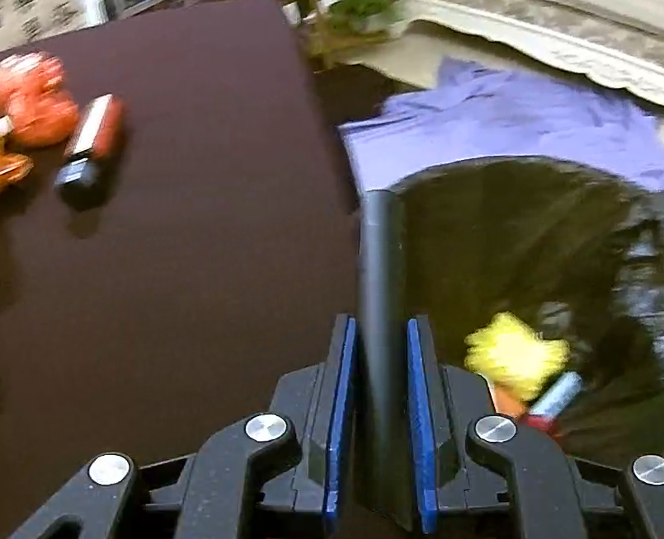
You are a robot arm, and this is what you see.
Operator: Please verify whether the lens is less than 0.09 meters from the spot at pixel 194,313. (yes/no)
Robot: no
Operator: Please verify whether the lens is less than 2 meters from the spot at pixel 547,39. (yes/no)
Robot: yes
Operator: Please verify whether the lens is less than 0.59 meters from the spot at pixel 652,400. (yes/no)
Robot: yes
